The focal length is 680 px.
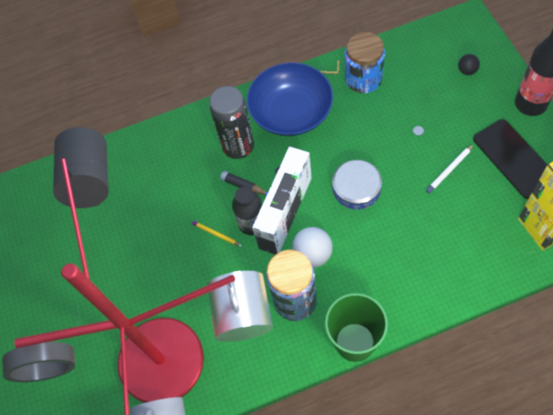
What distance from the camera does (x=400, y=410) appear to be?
1.855 m

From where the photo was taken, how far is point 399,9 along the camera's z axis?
246.0cm

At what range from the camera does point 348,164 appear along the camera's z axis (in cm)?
118.5

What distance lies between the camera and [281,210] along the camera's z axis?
109.3cm

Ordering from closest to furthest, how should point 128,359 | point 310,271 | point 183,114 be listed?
point 310,271
point 128,359
point 183,114

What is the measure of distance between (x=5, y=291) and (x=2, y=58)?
1610 mm

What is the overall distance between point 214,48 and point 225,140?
1353mm

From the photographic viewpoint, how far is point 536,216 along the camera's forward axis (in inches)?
42.74

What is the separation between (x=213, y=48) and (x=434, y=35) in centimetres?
126.5

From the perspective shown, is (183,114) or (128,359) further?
(183,114)

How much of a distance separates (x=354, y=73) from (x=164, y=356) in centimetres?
59.8

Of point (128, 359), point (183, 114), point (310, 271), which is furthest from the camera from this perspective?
point (183, 114)

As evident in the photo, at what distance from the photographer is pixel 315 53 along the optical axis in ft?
7.896

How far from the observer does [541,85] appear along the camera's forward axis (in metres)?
1.153

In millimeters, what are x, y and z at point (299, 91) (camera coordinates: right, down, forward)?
(43, -221, 1297)

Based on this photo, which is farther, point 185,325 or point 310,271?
point 185,325

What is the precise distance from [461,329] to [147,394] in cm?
113.9

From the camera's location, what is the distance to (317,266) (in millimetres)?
1114

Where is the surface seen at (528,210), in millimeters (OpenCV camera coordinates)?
(410, 5, 1101)

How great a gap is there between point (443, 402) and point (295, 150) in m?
1.042

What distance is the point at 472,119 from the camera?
124.3 cm

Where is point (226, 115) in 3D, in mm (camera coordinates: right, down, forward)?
(-82, -151, 1119)
